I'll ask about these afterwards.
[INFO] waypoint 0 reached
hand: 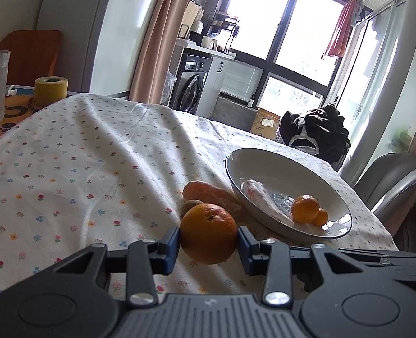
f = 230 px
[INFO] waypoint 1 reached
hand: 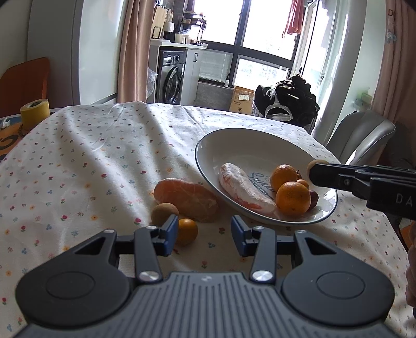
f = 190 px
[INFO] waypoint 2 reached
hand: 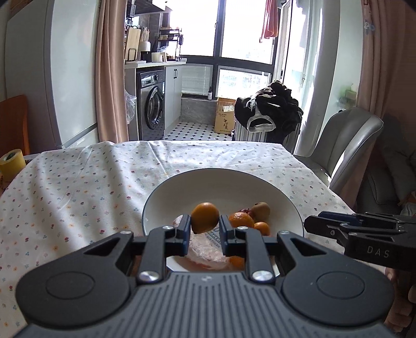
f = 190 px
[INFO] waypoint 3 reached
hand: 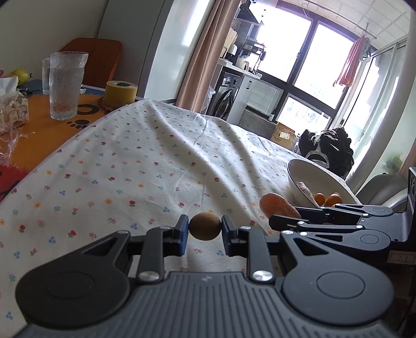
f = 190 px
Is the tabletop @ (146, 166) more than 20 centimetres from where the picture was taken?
Yes
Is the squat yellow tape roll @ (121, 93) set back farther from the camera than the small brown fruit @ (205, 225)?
Yes
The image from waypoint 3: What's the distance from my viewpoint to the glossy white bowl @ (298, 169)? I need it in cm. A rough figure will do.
The glossy white bowl @ (298, 169) lies at roughly 36 centimetres from the camera.
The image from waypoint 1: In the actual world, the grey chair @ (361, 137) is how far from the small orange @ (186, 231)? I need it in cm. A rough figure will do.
In the real scene, the grey chair @ (361, 137) and the small orange @ (186, 231) are separated by 118 centimetres, point to point.
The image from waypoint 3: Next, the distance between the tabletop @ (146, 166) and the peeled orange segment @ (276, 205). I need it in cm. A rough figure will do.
The 3D distance between the tabletop @ (146, 166) and the peeled orange segment @ (276, 205) comes to 18 centimetres.
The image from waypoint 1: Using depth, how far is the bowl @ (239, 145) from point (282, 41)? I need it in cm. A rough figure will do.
As the crow flies, the bowl @ (239, 145) to point (282, 41) is 264 centimetres.
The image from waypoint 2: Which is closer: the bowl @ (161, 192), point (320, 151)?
Comparing the bowl @ (161, 192) and point (320, 151), the smaller distance from the camera belongs to the bowl @ (161, 192).
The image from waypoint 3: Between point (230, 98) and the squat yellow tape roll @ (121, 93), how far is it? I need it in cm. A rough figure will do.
The real-world distance between the squat yellow tape roll @ (121, 93) and point (230, 98) is approximately 173 centimetres.
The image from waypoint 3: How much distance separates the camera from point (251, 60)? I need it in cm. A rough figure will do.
Seen from the camera, point (251, 60) lies at a depth of 241 centimetres.
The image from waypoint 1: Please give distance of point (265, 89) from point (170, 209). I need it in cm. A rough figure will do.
The direct distance between point (265, 89) and point (170, 209) works out to 121 centimetres.
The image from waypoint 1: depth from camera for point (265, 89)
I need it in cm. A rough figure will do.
The scene depth at point (265, 89) is 114 centimetres.
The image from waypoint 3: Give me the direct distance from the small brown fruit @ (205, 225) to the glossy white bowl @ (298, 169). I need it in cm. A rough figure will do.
The small brown fruit @ (205, 225) and the glossy white bowl @ (298, 169) are 30 centimetres apart.
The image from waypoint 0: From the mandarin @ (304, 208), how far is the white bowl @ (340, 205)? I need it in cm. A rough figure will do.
As the crow flies, the mandarin @ (304, 208) to the white bowl @ (340, 205) is 9 centimetres.
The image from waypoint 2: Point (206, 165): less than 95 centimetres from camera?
Yes
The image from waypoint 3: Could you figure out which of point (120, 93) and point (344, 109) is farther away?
Of point (120, 93) and point (344, 109), the more remote from the camera is point (344, 109).
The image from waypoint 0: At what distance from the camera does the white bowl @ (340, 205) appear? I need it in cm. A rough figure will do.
The distance from the camera to the white bowl @ (340, 205) is 32 centimetres.
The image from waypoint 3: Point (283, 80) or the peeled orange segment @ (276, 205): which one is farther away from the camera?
When point (283, 80) and the peeled orange segment @ (276, 205) are compared by camera distance, the farther is point (283, 80).
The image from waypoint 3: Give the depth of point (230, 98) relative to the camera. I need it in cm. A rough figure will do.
The distance from the camera to point (230, 98) comes out to 194 centimetres.
